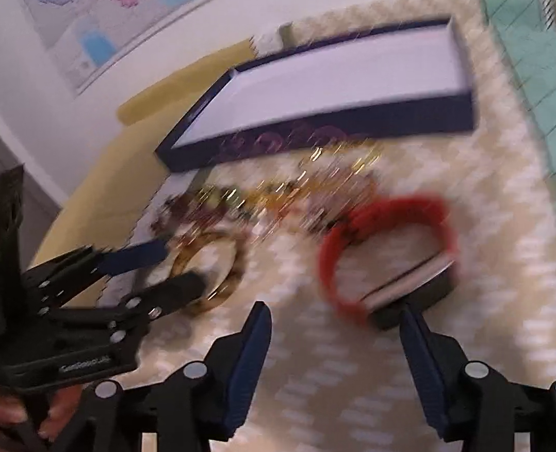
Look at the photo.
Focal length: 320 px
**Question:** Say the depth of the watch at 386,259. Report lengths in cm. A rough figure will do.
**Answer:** 15cm

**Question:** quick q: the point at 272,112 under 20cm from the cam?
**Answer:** no

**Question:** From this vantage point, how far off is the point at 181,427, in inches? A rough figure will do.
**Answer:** 2in

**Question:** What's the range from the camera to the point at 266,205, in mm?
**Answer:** 222mm

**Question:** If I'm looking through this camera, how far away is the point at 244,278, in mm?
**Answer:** 192mm

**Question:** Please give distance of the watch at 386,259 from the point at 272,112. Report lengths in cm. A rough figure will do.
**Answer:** 22cm

